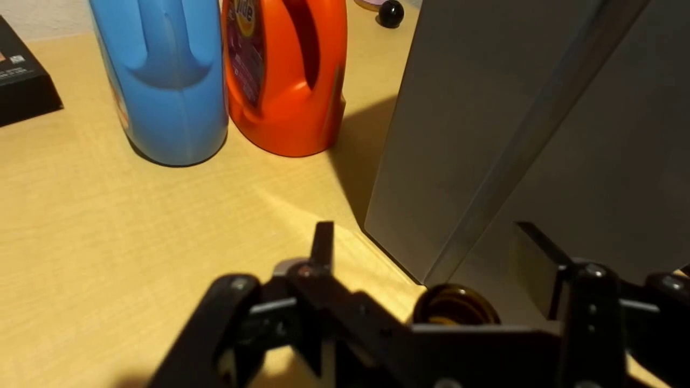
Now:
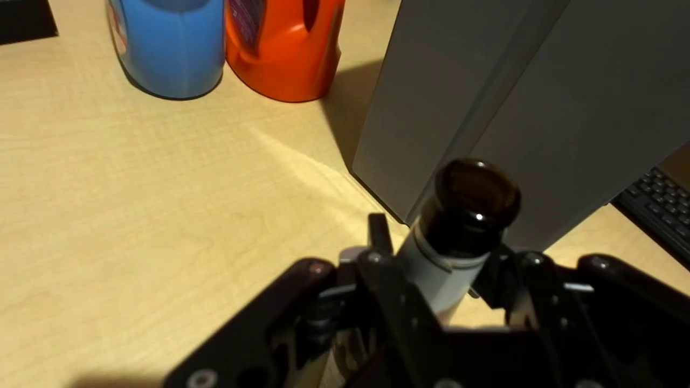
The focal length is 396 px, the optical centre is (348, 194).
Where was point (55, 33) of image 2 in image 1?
[59, 106]
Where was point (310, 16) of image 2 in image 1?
[312, 75]
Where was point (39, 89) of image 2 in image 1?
[44, 170]
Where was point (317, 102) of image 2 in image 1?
[324, 154]
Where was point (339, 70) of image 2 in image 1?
[346, 116]
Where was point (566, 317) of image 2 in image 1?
on the gripper
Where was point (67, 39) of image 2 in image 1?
[72, 111]
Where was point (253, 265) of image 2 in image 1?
hidden
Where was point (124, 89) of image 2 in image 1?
[129, 159]
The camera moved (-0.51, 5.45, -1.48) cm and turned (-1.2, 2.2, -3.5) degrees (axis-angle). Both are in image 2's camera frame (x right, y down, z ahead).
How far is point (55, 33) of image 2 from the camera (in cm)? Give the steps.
Match in image 1: (59, 106)
Lens distortion: small
Without the rotation = (59, 106) rotated by (1.2, -2.2, 3.5) degrees = (40, 76)
Parallax in y = 76 - 33 = 43 px
Pixels from centre = 76 - 194 = -118 px
Depth = (focal length × move down - pixels from centre × move ahead) / parallax = (396 × 5.45 - (-118) × (-1.48)) / 43 = (2158.2 - 174.64) / 43 = 1983.56 / 43 = 46.1 cm
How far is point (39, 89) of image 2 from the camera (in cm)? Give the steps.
Match in image 1: (44, 170)
Lens distortion: small
Without the rotation = (44, 170) rotated by (1.2, -2.2, 3.5) degrees = (21, 141)
Parallax in y = 141 - 89 = 52 px
Pixels from centre = 141 - 194 = -53 px
Depth = (focal length × move down - pixels from centre × move ahead) / parallax = (396 × 5.45 - (-53) × (-1.48)) / 52 = (2158.2 - 78.44) / 52 = 2079.76 / 52 = 40.0 cm
